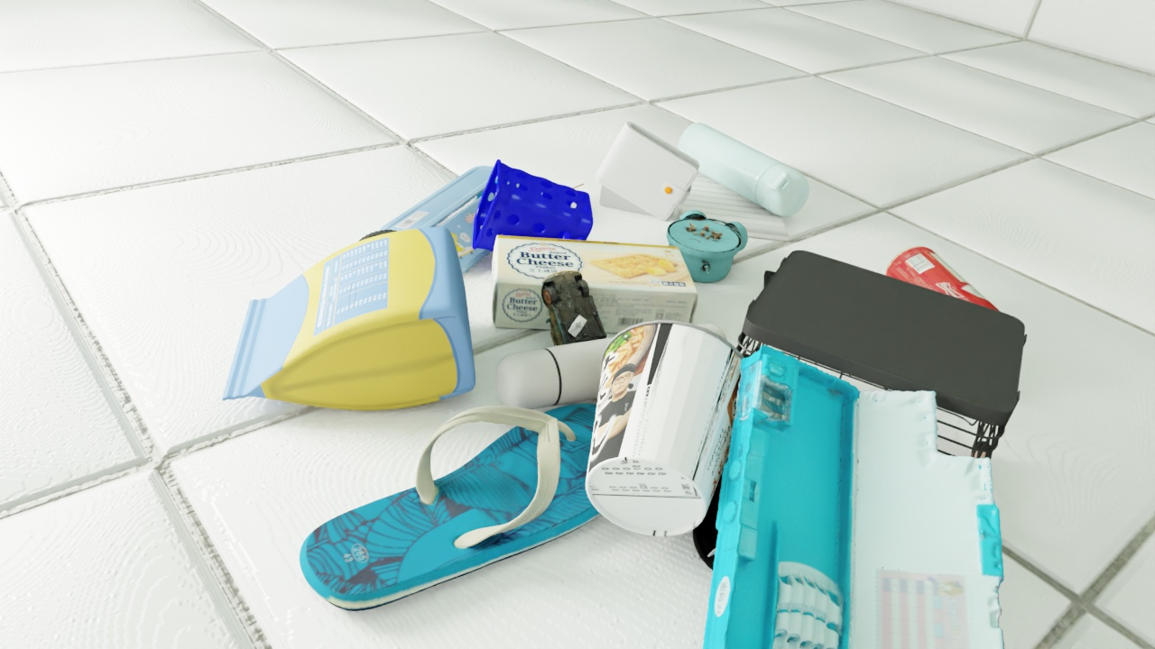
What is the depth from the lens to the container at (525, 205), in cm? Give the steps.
Opposite edges: (474, 219), (593, 218)
True size across the view ≈ 13.5 cm
Apparent size = sqrt((593 - 474)^2 + (219 - 218)^2) = 119 px
Focal length ≈ 830 px
Depth = focal length * true size / apparent size = 830 * 13.5 / 119 = 94.2 cm
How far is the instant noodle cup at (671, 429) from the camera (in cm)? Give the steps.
Opposite edges: (677, 322), (645, 536)
True size across the view ≈ 16.1 cm
Apparent size = sqrt((677 - 645)^2 + (536 - 322)^2) = 216 px
Depth = focal length * true size / apparent size = 830 * 16.1 / 216 = 61.9 cm
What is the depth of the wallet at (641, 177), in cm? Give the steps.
Opposite edges: (605, 157), (682, 202)
True size across the view ≈ 11.8 cm
Apparent size = sqrt((682 - 605)^2 + (202 - 157)^2) = 89 px
Depth = focal length * true size / apparent size = 830 * 11.8 / 89 = 110.0 cm
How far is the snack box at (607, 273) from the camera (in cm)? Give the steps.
Opposite edges: (493, 281), (697, 292)
True size across the view ≈ 21.7 cm
Apparent size = sqrt((697 - 493)^2 + (292 - 281)^2) = 204 px
Depth = focal length * true size / apparent size = 830 * 21.7 / 204 = 88.3 cm
